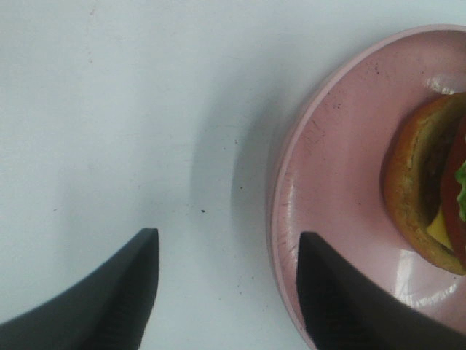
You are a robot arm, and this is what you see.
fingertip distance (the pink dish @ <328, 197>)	0.098 m
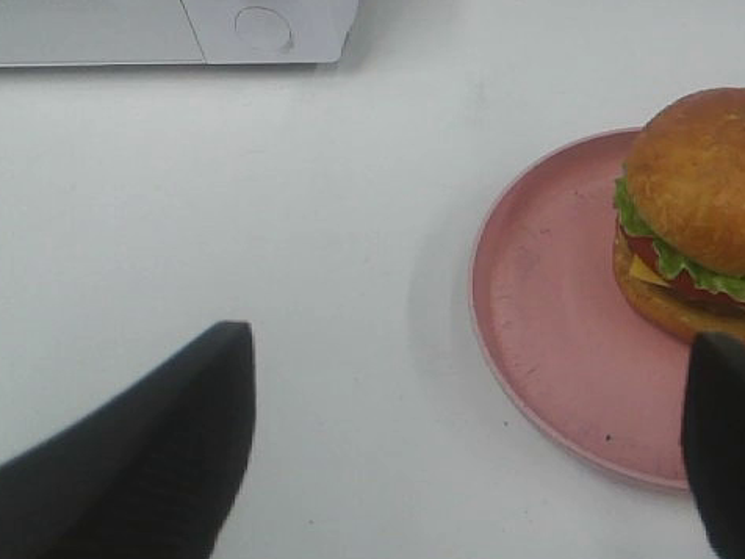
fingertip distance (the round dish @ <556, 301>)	0.286 m
